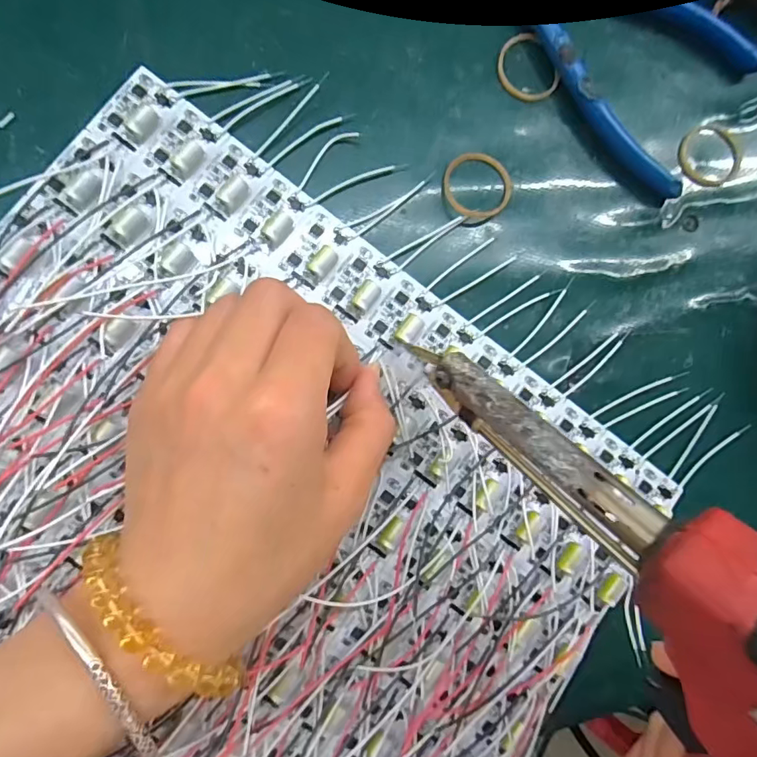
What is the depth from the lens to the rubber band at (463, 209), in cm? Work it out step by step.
Edge pixels: (477, 152), (477, 224)
Real size across the line of sight ≈ 3.1 cm
Apparent size = 224 - 152 = 72 px
Focal length ≈ 510 px
Depth = focal length · real size / apparent size = 510 · 3.1 / 72 = 22.0 cm
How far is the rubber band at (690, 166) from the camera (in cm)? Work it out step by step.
Edge pixels: (677, 156), (742, 156)
Real size across the line of sight ≈ 3.1 cm
Apparent size = 742 - 677 = 65 px
Depth = focal length · real size / apparent size = 510 · 3.1 / 65 = 24.3 cm
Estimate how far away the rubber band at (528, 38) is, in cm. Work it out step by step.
Edge pixels: (507, 40), (544, 100)
Real size across the line of sight ≈ 3.2 cm
Apparent size = √((544 - 507)² + (100 - 40)²) = 70 px
Depth = focal length · real size / apparent size = 510 · 3.2 / 70 = 23.3 cm
